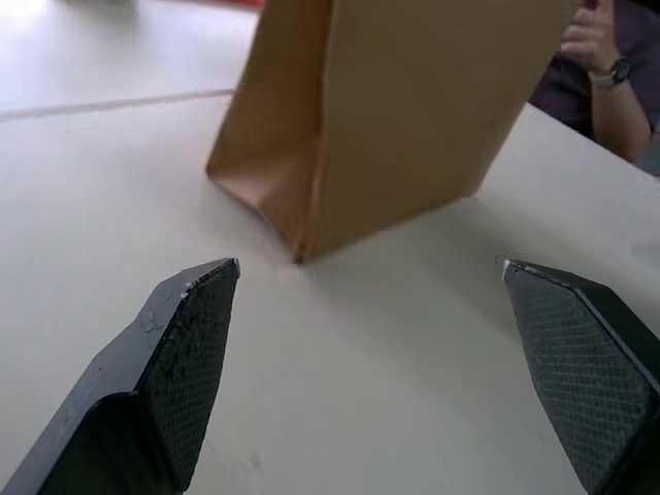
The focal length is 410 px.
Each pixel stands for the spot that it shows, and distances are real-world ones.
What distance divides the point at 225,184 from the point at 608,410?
229 millimetres

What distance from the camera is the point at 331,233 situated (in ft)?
0.759

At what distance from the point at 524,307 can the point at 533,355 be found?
0.011m

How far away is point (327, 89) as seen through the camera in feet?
0.577

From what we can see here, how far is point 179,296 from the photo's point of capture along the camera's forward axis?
0.234 ft

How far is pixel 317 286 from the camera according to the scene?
0.219 meters

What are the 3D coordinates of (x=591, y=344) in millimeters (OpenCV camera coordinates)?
(44, 16, 69)

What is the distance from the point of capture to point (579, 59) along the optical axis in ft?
2.461

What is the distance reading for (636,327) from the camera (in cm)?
6.5

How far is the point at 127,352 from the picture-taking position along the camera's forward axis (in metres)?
0.062

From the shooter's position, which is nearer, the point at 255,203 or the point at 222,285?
the point at 222,285

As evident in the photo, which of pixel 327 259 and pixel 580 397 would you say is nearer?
pixel 580 397

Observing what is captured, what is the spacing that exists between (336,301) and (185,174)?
12.6cm

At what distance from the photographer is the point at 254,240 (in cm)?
23.0

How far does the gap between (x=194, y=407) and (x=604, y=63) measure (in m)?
0.936

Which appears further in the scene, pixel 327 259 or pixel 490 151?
pixel 490 151

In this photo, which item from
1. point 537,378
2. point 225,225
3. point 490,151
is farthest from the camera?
point 490,151

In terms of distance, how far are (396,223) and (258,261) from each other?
0.357 ft

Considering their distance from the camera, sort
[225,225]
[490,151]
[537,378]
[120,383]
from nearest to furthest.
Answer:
[120,383], [537,378], [225,225], [490,151]

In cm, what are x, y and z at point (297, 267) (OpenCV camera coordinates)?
(-1.8, 1.0, 22.5)

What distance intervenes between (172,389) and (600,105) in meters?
0.985

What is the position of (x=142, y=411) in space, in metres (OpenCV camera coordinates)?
(-0.027, 0.023, 0.057)

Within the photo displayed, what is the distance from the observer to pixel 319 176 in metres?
0.201
